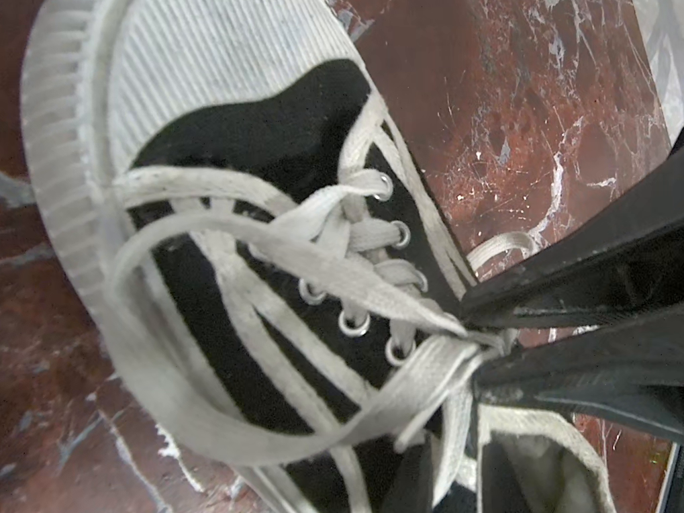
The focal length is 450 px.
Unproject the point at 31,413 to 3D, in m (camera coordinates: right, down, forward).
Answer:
(-0.069, 0.033, 0.132)

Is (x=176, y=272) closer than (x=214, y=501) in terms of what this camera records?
Yes

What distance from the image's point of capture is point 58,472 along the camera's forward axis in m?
0.134

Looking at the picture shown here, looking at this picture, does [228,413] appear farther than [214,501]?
No

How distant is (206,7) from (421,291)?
0.090 meters

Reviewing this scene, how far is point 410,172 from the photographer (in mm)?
145

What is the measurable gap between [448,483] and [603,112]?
0.342 meters

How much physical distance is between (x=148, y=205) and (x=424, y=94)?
0.478 ft

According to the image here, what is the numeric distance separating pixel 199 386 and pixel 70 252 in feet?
0.133

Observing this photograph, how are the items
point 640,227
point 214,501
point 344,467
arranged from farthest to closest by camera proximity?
point 214,501, point 344,467, point 640,227

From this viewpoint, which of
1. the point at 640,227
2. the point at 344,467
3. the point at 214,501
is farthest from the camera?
the point at 214,501

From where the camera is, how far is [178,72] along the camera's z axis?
114 mm

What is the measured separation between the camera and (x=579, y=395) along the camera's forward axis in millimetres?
107

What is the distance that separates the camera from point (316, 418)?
4.51 inches

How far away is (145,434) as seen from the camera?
14.4 cm

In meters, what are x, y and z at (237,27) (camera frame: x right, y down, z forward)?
(-0.025, -0.056, 0.123)

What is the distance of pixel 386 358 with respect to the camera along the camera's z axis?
0.125 metres

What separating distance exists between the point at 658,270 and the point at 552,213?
0.172 meters

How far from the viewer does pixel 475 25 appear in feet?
0.798

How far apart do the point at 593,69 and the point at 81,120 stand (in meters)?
0.365

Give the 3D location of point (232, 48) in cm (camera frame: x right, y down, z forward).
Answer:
(-2.6, -5.0, 12.2)

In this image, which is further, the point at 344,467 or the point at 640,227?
the point at 344,467

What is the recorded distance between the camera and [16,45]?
0.437 ft
